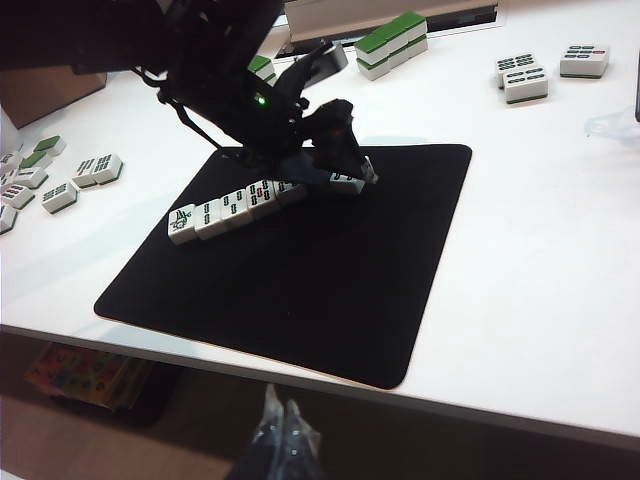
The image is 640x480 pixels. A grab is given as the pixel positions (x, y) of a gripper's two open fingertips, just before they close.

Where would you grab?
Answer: [[545, 66], [619, 78]]

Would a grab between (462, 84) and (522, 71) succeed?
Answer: No

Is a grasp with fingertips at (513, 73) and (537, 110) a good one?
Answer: No

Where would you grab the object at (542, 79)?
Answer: [[489, 90], [551, 75]]

